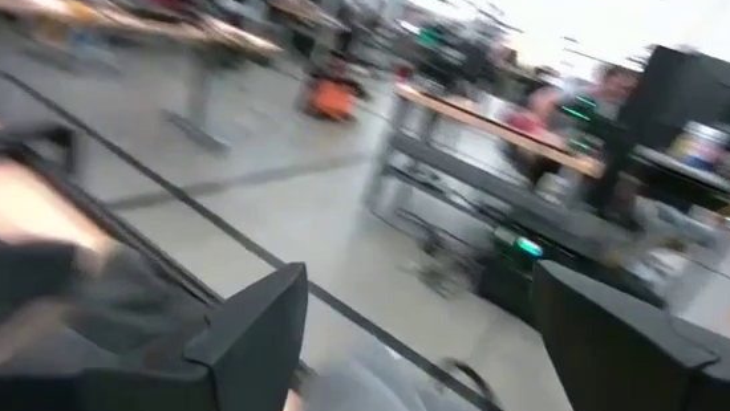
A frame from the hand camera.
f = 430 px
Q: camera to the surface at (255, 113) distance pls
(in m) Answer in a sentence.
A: The z-distance from the camera to the surface at (255, 113) is 4.42 m.
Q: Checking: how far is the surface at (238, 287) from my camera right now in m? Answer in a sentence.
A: Measured from the camera, the surface at (238, 287) is 2.04 m away.
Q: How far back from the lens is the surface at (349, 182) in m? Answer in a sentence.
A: As far as I can tell, the surface at (349, 182) is 3.61 m from the camera.
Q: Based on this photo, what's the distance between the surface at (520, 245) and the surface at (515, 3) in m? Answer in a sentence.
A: Measured point to point, the surface at (520, 245) and the surface at (515, 3) are 2.80 m apart.
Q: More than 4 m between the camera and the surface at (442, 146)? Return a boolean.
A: False
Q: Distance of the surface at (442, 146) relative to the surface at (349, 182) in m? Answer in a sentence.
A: The surface at (349, 182) and the surface at (442, 146) are 0.92 m apart.
